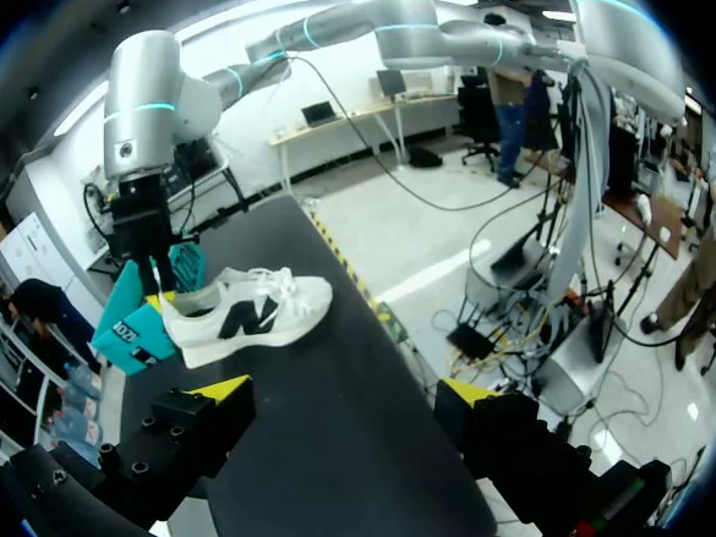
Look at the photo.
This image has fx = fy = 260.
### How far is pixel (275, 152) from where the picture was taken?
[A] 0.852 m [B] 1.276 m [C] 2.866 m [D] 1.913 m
C

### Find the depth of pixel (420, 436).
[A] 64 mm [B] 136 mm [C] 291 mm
C

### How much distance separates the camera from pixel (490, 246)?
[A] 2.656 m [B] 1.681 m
B

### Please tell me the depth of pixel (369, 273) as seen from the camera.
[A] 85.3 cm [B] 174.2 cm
B

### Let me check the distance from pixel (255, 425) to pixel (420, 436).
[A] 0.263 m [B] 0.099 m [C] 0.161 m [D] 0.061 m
A

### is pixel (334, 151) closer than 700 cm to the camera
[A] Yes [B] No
A

